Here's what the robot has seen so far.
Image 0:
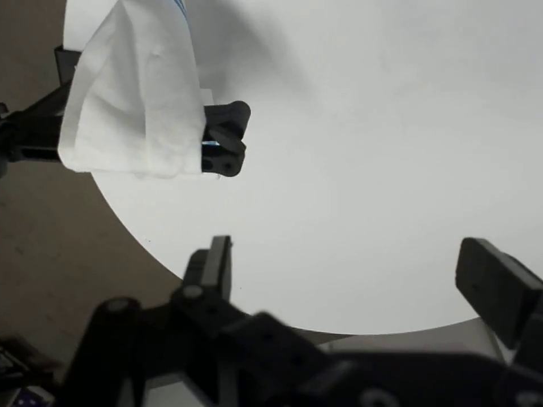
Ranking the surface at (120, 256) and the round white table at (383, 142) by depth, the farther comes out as the surface at (120, 256).
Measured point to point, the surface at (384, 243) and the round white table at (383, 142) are 7.9 inches apart.
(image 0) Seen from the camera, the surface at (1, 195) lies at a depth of 68.2 inches.
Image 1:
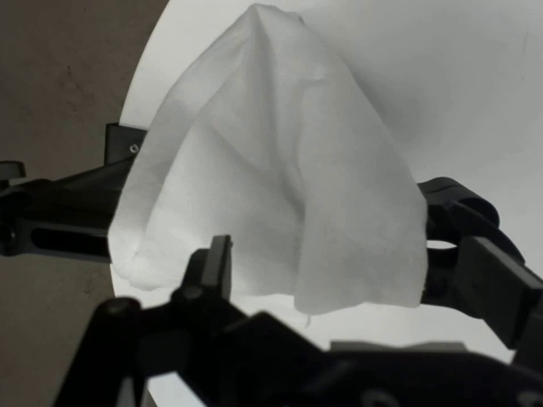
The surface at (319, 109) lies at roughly 8.2 inches from the camera.
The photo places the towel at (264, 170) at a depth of 7.8 inches.
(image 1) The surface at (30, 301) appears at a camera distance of 55.3 inches.
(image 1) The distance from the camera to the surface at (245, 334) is 3.6 inches.
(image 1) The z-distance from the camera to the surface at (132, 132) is 17.3 inches.
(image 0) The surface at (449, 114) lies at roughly 23.2 inches from the camera.
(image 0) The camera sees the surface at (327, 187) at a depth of 26.9 inches.
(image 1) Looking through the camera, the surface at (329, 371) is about 3.2 inches away.
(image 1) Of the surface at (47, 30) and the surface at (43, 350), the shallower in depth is the surface at (47, 30).
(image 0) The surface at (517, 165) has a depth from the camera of 24.6 inches.
